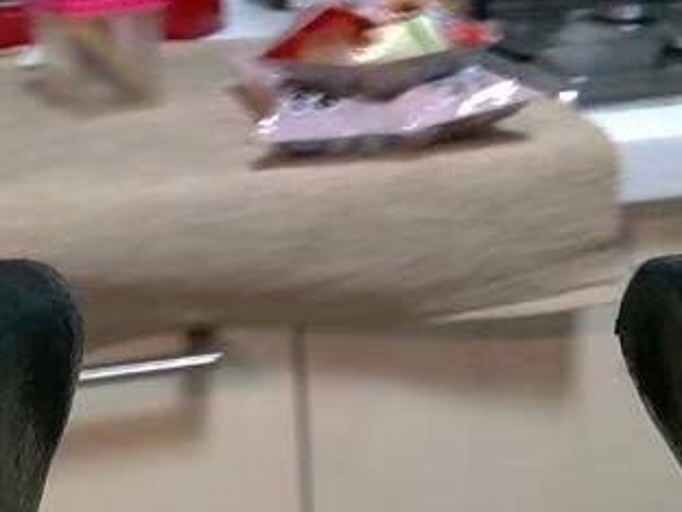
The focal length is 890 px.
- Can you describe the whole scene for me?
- A blurry view shows a counter covered with a tan cloth that hangs over its front edge, with light-coloured cabinets below. Some shiny, colourful packets lie on the cloth, and a clear container with a pink lid stands to the left. Two dark gripper fingers show at the left and right edges.
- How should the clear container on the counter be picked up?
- Grip it gently around its sides and keep it upright, rather than lifting it by the lid.
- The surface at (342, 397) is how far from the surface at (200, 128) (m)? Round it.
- Roughly 0.17 m.
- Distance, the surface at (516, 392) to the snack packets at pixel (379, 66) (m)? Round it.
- Roughly 0.21 m.
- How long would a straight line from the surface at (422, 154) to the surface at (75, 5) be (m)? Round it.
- Roughly 0.23 m.
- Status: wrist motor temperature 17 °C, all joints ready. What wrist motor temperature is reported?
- 17 °C
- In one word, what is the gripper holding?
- Nothing
